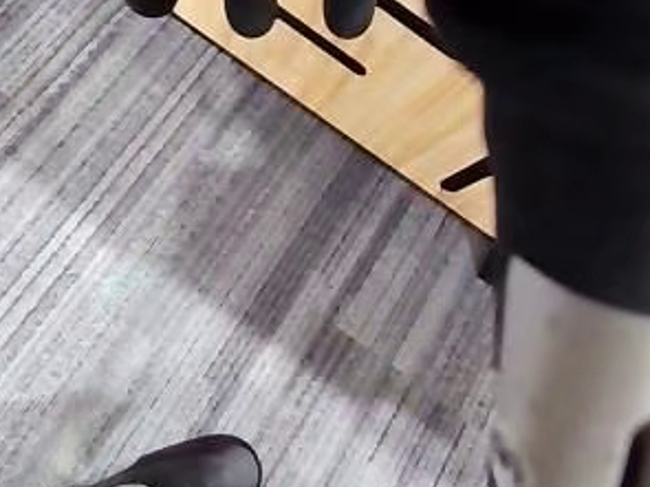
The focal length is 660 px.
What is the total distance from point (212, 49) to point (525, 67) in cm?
60.7

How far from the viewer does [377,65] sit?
51.9cm

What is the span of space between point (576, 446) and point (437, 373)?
0.559 metres

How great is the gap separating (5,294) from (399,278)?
342 millimetres

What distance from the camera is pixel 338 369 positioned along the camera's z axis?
1.984 ft

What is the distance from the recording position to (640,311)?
0.067m

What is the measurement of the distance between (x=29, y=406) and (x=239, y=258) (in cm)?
20.3

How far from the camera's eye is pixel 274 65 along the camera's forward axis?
607 mm

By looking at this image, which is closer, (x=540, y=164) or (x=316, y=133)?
(x=540, y=164)

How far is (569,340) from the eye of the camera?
72mm

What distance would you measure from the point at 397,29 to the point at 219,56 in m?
0.227

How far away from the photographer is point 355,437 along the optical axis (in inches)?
23.50

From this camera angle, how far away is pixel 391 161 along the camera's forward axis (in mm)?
631

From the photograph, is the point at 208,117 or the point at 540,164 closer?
the point at 540,164

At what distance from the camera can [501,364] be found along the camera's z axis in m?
0.085

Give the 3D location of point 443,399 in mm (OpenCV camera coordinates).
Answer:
(108, 141, 622)

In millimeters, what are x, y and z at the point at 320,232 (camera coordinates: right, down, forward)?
(-5, -11, 621)

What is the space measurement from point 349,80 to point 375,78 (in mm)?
32

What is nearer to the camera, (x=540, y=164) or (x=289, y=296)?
(x=540, y=164)

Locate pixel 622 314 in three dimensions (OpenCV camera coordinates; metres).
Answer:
(0.030, 0.007, 0.068)

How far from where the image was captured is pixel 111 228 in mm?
578
